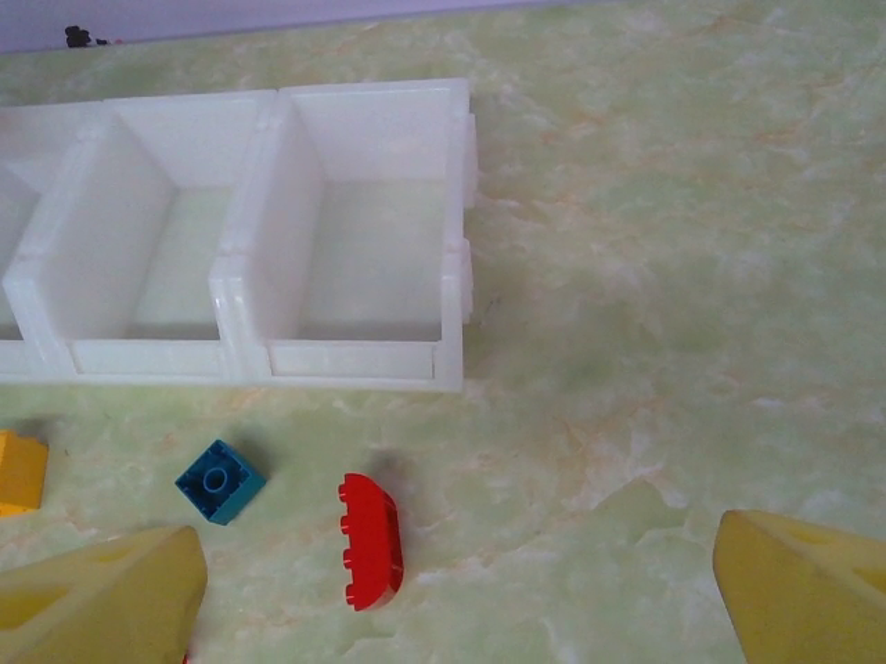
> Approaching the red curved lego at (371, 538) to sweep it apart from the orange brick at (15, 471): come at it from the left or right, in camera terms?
Left
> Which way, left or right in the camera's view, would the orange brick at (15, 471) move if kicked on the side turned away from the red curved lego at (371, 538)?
Right
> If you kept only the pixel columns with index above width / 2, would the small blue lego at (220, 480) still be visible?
No
